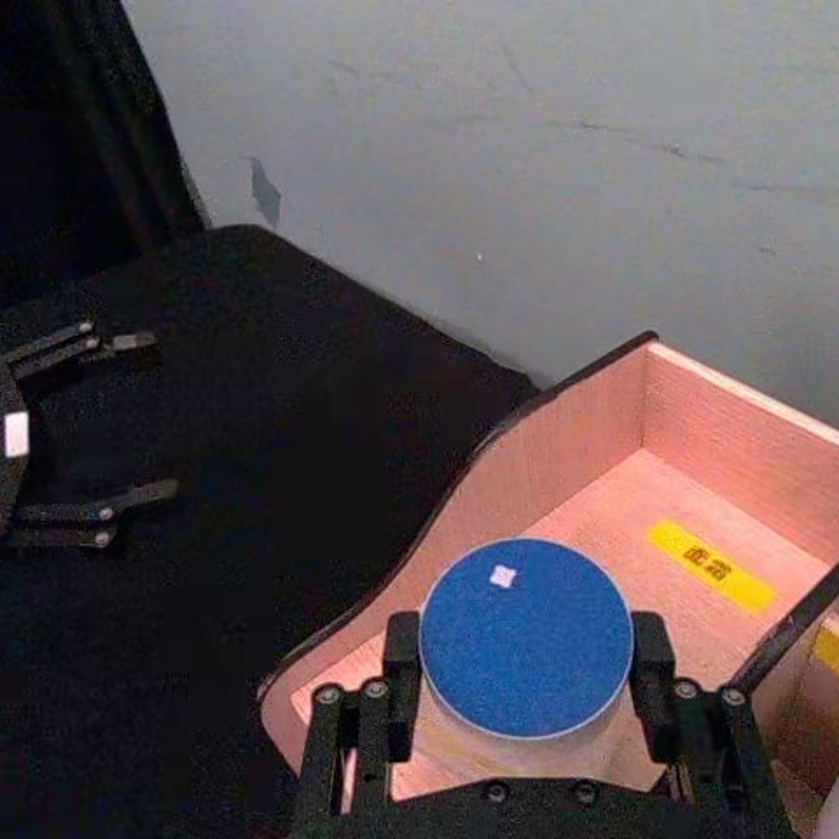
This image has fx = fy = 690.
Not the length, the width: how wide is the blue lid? 4.6 cm
